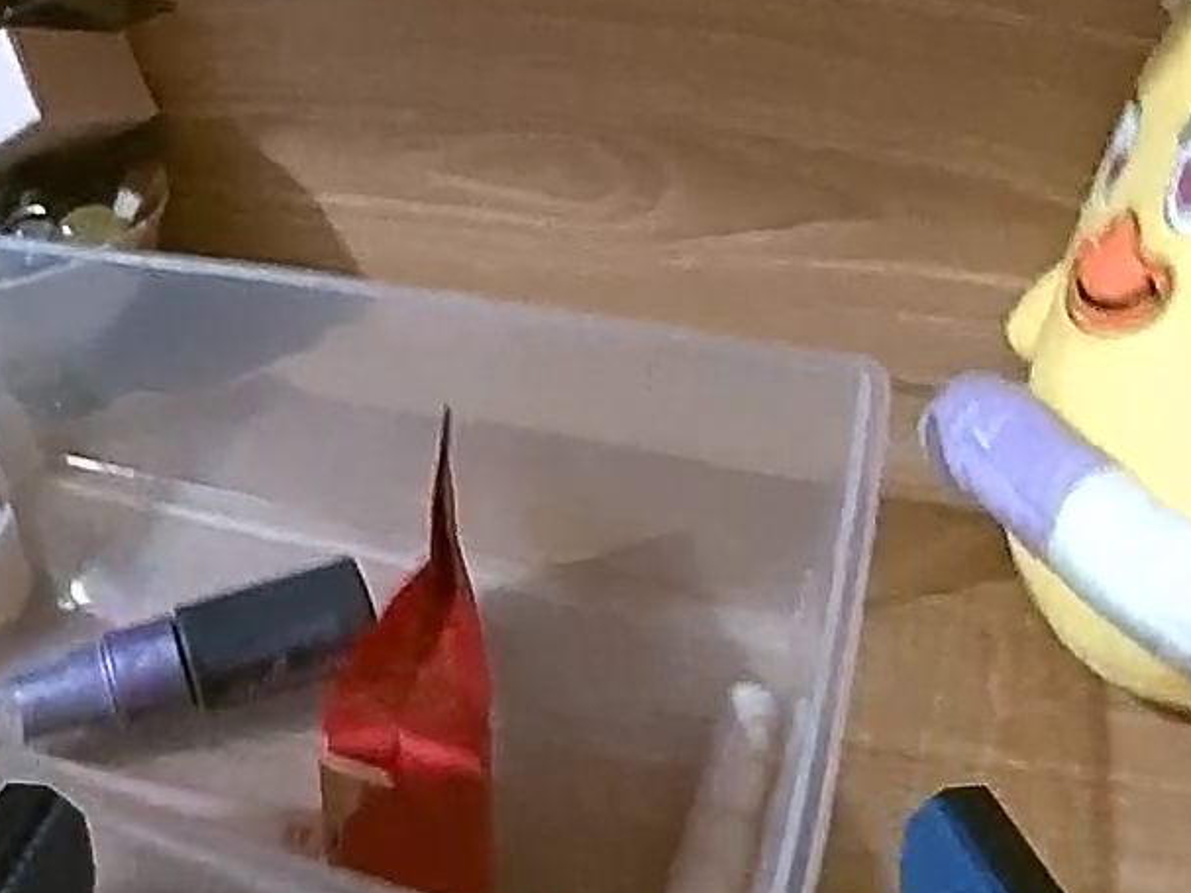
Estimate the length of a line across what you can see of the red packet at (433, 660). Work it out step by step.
Actual size ≈ 2.3 cm
Endpoints: (344, 661), (487, 660)
Apparent size = √((487 − 344)² + (661 − 660)²) = 143 px
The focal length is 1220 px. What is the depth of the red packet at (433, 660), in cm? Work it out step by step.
Depth = focal length × actual size ÷ apparent size = 1220 × 2.3 ÷ 143 = 19.6 cm
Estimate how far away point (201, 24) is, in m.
0.386
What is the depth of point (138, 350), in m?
0.321
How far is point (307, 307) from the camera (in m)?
0.294
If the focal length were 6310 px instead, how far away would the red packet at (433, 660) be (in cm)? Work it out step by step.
Depth = focal length × actual size ÷ apparent size = 6310 × 2.3 ÷ 143 = 101.5 cm
